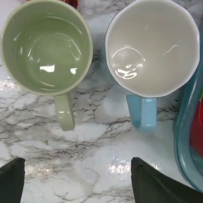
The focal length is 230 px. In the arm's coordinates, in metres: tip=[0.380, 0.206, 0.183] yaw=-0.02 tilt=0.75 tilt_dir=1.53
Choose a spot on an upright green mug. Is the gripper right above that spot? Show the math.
Upright green mug: at (46, 46)
Where the gripper would land: (79, 133)
Error right in the picture ≈ -0.040 m
Error up in the picture ≈ 0.113 m
Picture right, in the arm's axes = (cos(yaw), sin(yaw)) = (cos(-0.02), sin(-0.02)) = (1.000, -0.020)
Picture up, in the arm's axes = (-sin(yaw), cos(yaw)) = (0.020, 1.000)
Move = error right × picture right + error up × picture up = -0.040 × (1.000, -0.020) + 0.113 × (0.020, 1.000) = (-0.038, 0.114) m
New position = tip + move = (0.380, 0.206) + (-0.038, 0.114) = (0.342, 0.320) m
Length of the move = √((-0.038)² + 0.114²) = 0.120 m
Lined up (within 0.02 m)? 0.120 ≥ 0.02, so no
